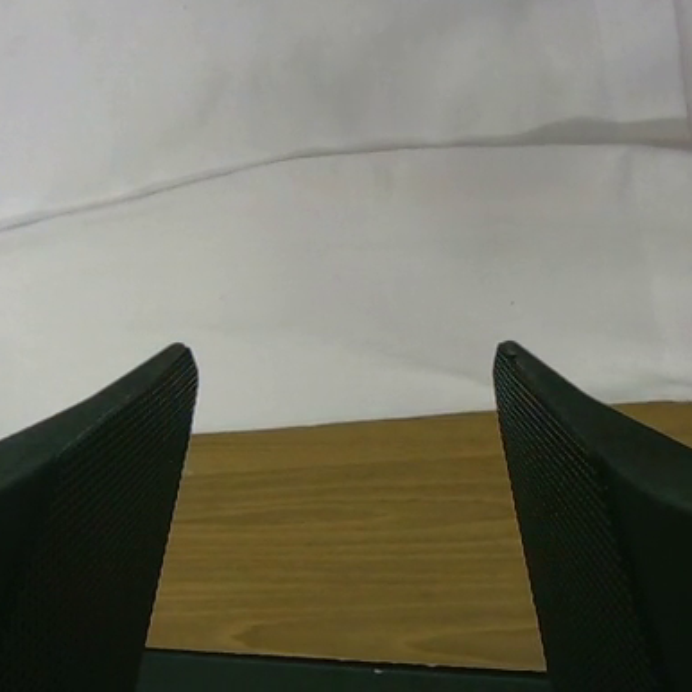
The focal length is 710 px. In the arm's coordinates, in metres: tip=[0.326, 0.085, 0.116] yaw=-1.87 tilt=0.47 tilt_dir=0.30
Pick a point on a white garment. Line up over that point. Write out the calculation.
White garment: at (51, 24)
Going straight down, the gripper lands at: (433, 187)
Error right in the picture ~ -0.135 m
Error up in the picture ~ 0.050 m
Picture right, in the arm's axes = (cos(yaw), sin(yaw)) = (cos(-1.87), sin(-1.87)) = (-0.295, -0.956)
Picture up, in the arm's axes = (-sin(yaw), cos(yaw)) = (0.956, -0.295)
Move = error right * picture right + error up * picture up = -0.135 * (-0.295, -0.956) + 0.050 * (0.956, -0.295) = (0.088, 0.114) m
Target = tip + move = (0.326, 0.085) + (0.088, 0.114) = (0.414, 0.199) m
Length of the move = sqrt(0.088**2 + 0.114**2) = 0.144 m
Lined up to begin with (within 0.02 m)? 0.144 >= 0.02, so no
